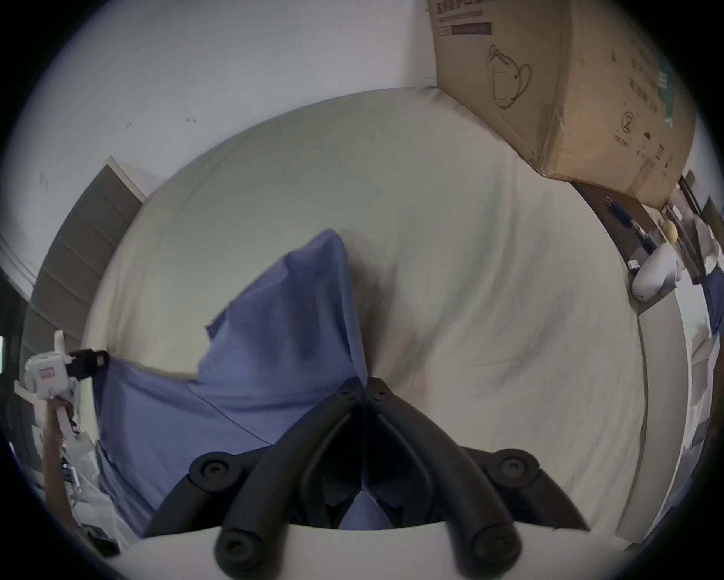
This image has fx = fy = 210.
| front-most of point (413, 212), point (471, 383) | Point (471, 383). |
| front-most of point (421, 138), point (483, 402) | Point (483, 402). |
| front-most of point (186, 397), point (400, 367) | Point (400, 367). |
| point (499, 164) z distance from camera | 219 millimeters. |
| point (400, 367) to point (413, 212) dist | 145 millimeters. |
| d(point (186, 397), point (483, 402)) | 275 millimeters. |
